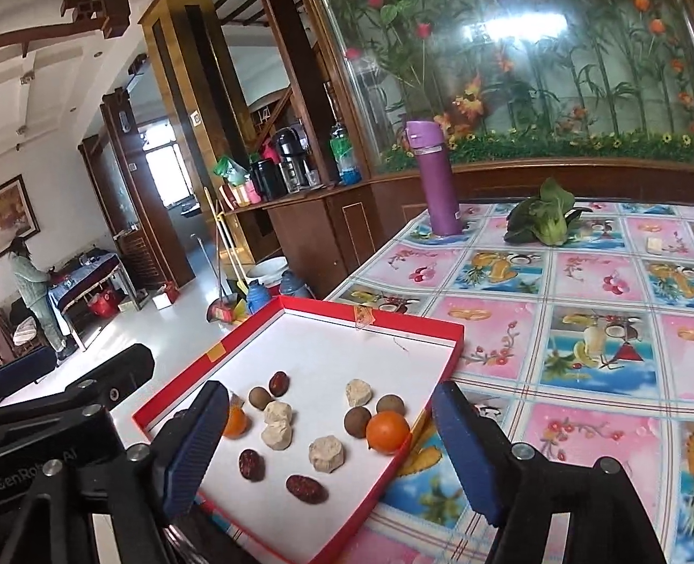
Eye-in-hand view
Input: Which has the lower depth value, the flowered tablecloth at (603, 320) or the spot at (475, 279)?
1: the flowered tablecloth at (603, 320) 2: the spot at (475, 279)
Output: 1
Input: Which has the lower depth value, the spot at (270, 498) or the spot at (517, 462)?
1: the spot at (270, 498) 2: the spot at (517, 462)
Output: 2
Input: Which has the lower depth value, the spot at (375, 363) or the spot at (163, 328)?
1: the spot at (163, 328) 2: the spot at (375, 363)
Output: 2
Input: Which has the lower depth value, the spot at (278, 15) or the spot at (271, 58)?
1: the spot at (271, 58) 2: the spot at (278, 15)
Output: 2
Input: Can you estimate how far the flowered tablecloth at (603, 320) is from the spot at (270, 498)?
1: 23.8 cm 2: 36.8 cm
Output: 2
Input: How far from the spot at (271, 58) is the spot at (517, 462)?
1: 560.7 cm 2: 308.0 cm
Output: 1
